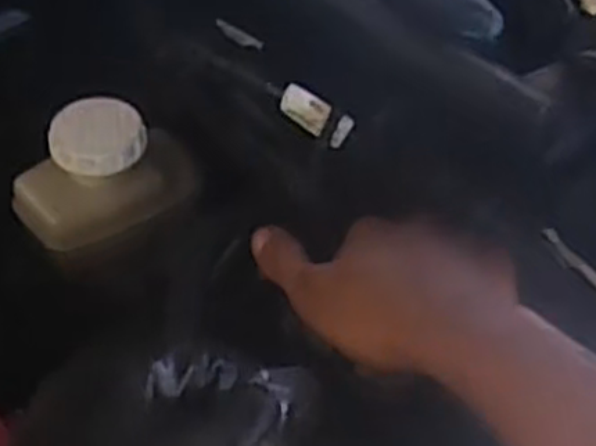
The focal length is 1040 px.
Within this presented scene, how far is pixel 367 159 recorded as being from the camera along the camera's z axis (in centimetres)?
63.0

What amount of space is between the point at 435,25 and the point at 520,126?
0.08 meters

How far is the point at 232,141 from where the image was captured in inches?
26.36

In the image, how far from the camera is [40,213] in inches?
25.02

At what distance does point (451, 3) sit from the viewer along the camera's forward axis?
0.58 meters

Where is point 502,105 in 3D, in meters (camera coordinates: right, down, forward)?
(0.109, -0.062, 0.555)

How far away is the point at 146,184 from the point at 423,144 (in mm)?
178

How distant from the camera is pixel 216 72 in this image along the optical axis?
0.66 m

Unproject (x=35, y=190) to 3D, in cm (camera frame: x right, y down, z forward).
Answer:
(-16.1, -2.0, 64.4)

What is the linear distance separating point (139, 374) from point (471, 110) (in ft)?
0.85

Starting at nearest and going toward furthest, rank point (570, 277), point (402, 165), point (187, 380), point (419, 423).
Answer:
point (187, 380)
point (419, 423)
point (570, 277)
point (402, 165)

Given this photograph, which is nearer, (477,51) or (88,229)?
(477,51)

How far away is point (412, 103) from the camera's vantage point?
1.974 ft

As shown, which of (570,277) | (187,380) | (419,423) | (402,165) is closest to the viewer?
(187,380)

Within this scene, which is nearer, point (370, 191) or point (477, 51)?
point (477, 51)

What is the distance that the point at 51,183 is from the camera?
0.65 m

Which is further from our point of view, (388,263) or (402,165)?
(402,165)

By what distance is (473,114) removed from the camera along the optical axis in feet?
1.88

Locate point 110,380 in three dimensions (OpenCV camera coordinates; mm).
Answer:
(-72, 61, 402)

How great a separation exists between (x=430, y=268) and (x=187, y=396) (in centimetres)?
14.7

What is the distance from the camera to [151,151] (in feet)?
2.19

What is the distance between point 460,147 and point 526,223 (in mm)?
58

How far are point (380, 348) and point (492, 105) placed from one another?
0.16 meters
